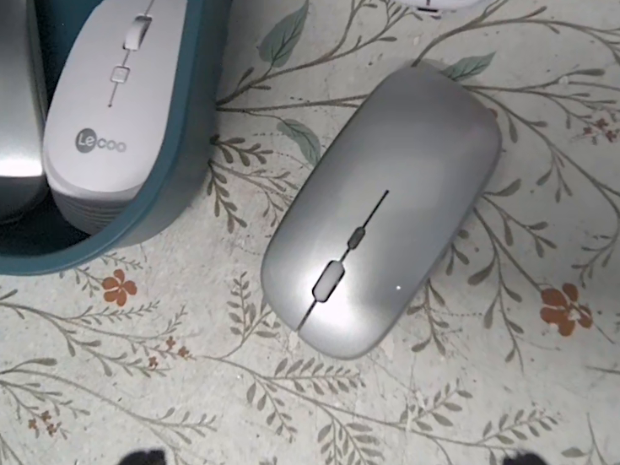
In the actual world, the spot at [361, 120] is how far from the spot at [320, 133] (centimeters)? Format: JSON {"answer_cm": 2.9}
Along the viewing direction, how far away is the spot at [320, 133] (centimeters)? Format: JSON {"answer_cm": 24.1}
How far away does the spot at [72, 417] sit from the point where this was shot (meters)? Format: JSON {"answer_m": 0.248}
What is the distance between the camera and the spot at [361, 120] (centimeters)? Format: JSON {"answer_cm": 21.6}
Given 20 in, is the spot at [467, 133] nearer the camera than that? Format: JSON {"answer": true}
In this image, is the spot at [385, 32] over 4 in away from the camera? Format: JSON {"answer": true}
